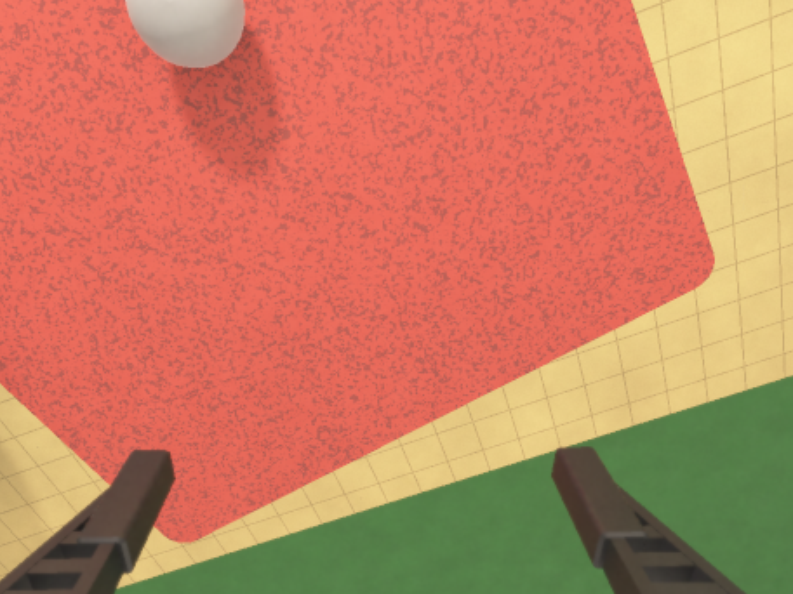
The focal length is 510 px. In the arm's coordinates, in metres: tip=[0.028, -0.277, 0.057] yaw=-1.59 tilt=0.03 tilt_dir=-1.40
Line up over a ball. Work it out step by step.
Ball: pixel (186, 13)
Going straight down, the gripper lands at: (353, 234)
Error right in the picture ≈ -0.054 m
Error up in the picture ≈ 0.086 m
Picture right, in the arm's axes = (cos(yaw), sin(yaw)) = (cos(-1.59), sin(-1.59)) = (-0.019, -1.000)
Picture up, in the arm's axes = (-sin(yaw), cos(yaw)) = (1.000, -0.019)
Move = error right * picture right + error up * picture up = -0.054 * (-0.019, -1.000) + 0.086 * (1.000, -0.019) = (0.087, 0.052) m
Goal = tip + move = (0.028, -0.277) + (0.087, 0.052) = (0.115, -0.225) m
Length of the move = sqrt(0.087^2 + 0.052^2) = 0.101 m
Already lined up (within 0.02 m)? 0.101 >= 0.02, so no
